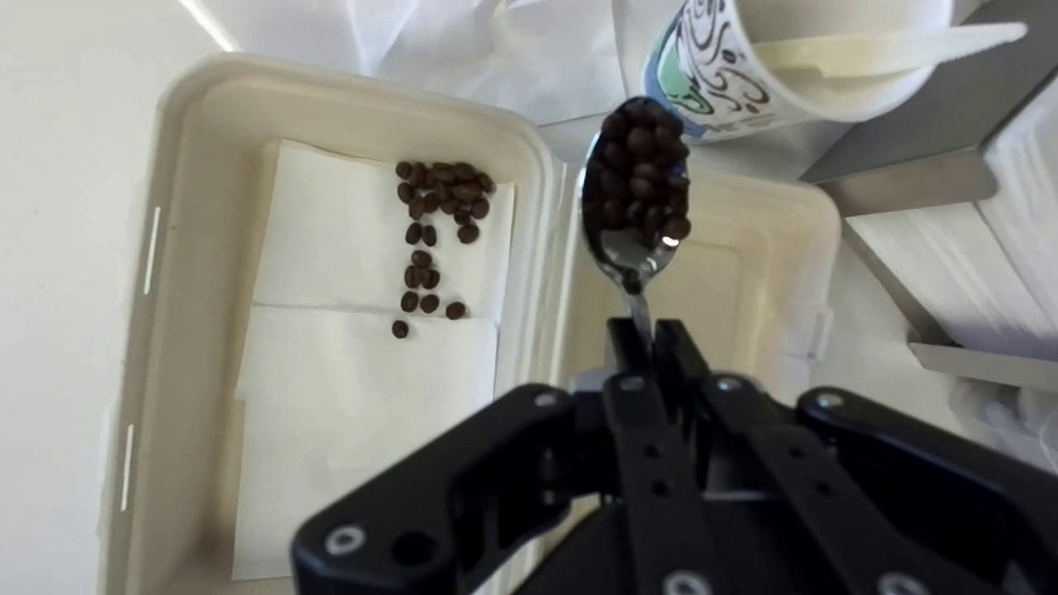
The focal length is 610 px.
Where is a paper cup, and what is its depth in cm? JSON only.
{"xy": [707, 77], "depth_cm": 23.9}
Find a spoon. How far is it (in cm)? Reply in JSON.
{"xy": [633, 257], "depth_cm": 17.3}
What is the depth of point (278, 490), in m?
0.29
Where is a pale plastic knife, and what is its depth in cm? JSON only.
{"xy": [869, 54], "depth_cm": 23.1}
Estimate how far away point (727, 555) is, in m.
0.08
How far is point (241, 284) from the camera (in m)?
0.28
